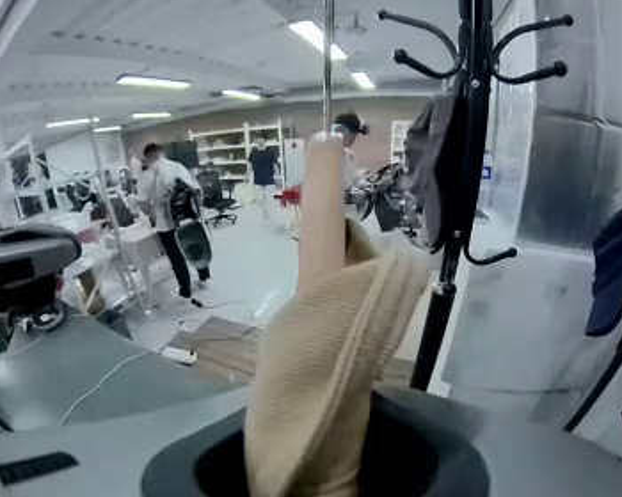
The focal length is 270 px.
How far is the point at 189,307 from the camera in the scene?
2.58 meters

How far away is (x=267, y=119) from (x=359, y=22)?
3.19 meters

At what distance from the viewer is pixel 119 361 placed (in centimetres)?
159.1

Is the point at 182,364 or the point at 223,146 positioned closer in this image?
the point at 182,364

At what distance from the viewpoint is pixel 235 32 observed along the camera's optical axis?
8.563 feet

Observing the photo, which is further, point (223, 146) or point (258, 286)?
point (223, 146)

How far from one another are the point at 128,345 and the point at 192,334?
509mm

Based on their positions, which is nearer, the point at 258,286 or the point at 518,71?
the point at 518,71

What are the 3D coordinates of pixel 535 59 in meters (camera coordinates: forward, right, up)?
(0.418, 0.512, 0.438)

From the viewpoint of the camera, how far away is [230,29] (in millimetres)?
2506

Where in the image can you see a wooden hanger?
[326,210]

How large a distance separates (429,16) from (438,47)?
0.97 meters

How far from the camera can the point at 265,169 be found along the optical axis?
4981 mm

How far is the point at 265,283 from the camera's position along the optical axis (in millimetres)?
3063

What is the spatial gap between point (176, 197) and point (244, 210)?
10.259ft

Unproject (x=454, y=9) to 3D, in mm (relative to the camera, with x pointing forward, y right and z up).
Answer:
(1921, 1398, 2402)

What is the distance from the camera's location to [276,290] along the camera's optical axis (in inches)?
114.80

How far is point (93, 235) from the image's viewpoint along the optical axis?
9.163ft
